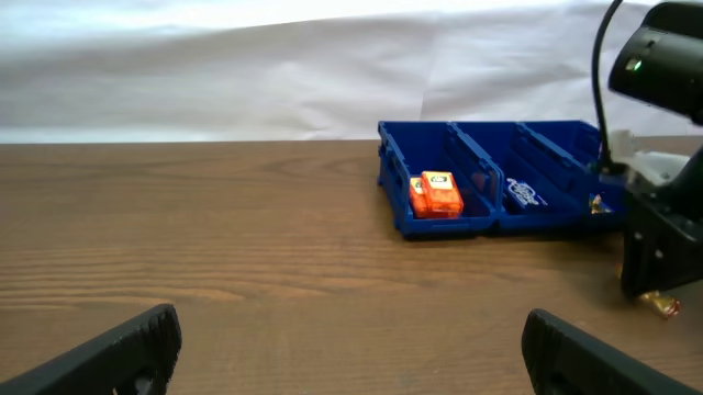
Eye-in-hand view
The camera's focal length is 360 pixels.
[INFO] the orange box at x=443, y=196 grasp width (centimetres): 3.7
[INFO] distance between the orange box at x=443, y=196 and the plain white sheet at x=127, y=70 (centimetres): 49.0
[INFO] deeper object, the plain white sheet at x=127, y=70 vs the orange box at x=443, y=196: plain white sheet
